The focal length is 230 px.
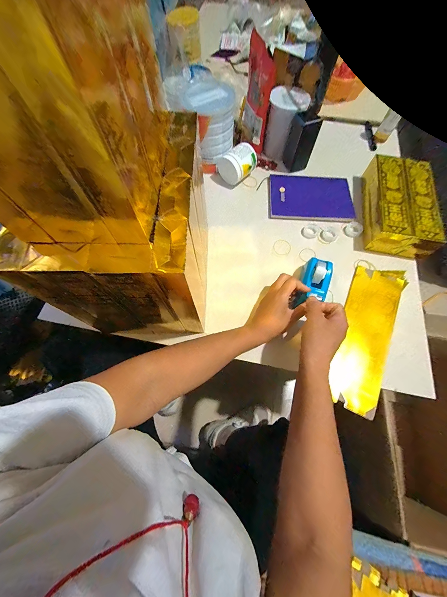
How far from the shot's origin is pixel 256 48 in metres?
0.542

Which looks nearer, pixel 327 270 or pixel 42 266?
pixel 42 266

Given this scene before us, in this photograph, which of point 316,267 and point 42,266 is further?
point 316,267

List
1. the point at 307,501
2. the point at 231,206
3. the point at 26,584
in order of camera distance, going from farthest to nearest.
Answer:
1. the point at 231,206
2. the point at 307,501
3. the point at 26,584

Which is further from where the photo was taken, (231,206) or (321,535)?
(231,206)

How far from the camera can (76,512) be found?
0.497 feet

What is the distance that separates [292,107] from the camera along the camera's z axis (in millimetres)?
565

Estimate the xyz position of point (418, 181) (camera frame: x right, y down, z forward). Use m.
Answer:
(0.467, -0.280, 0.558)

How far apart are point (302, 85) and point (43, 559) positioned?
2.922 feet

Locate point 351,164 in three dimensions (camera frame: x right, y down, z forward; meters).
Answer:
(0.367, -0.383, 0.667)

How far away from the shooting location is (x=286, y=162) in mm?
639

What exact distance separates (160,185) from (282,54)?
1.982 feet

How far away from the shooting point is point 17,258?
24.6 centimetres

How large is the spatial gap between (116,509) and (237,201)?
627mm

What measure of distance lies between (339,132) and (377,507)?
985 millimetres

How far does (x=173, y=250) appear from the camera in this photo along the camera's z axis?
0.251 meters

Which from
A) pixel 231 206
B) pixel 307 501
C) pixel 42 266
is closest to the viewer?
pixel 42 266

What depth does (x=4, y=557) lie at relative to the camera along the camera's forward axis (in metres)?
0.120

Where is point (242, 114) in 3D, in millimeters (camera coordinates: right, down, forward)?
(54, -539, 682)

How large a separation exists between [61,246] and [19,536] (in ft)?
0.757

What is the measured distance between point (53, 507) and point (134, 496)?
60mm

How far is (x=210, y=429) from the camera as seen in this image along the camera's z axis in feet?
2.615

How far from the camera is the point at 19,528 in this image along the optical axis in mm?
130
